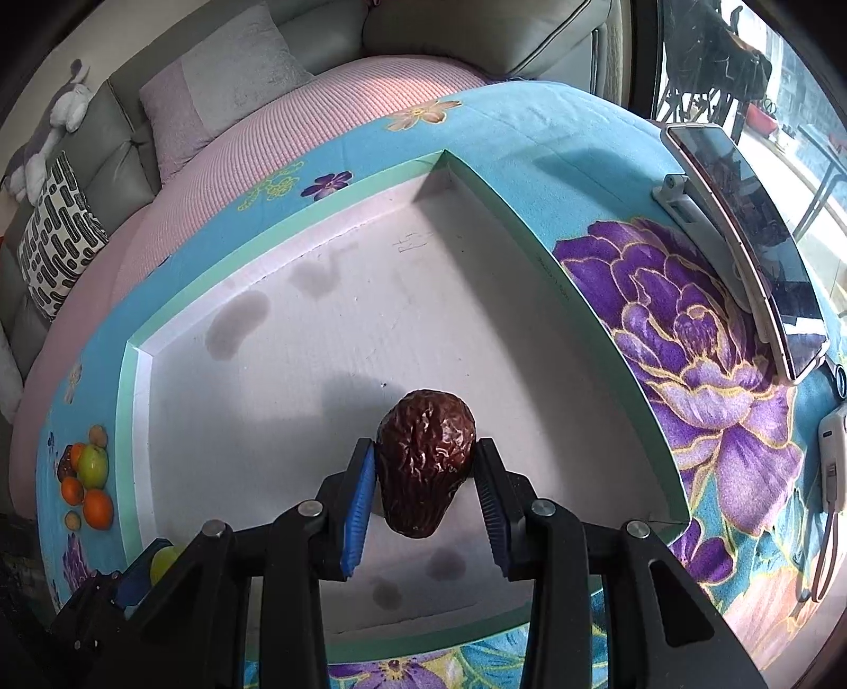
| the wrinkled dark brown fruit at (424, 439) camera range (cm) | 11 |
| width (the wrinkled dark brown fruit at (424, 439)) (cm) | 3 |
